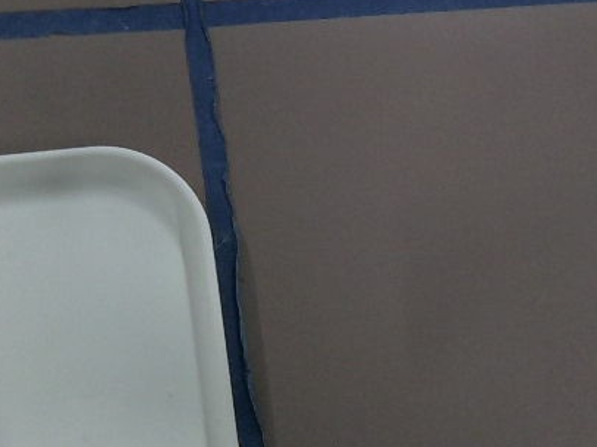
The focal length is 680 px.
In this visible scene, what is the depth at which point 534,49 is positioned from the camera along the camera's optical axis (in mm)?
271

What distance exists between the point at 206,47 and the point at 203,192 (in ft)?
0.18

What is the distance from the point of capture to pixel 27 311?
0.769 feet

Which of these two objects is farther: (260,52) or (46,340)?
(260,52)

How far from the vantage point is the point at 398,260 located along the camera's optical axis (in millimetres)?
253

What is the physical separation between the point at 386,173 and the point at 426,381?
7.9 cm

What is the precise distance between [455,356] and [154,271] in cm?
11.3

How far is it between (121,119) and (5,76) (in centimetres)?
4.1

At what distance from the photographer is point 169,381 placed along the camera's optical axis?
235 millimetres

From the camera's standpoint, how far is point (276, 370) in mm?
243

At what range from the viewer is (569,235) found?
26.2 centimetres

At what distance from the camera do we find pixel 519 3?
0.27 m

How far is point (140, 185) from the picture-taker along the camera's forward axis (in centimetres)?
24.0

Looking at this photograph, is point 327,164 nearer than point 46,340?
No

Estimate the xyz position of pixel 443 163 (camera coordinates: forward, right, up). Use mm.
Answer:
(260, 56, 23)

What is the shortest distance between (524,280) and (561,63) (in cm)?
9.1

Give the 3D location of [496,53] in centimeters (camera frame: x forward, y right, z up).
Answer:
(26.9, 7.9, 6.8)

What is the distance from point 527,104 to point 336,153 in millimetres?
81

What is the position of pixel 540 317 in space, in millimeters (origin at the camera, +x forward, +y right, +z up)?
(256, 94, -36)

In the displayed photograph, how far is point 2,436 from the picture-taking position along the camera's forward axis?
0.749 feet

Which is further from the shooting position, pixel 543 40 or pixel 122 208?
pixel 543 40
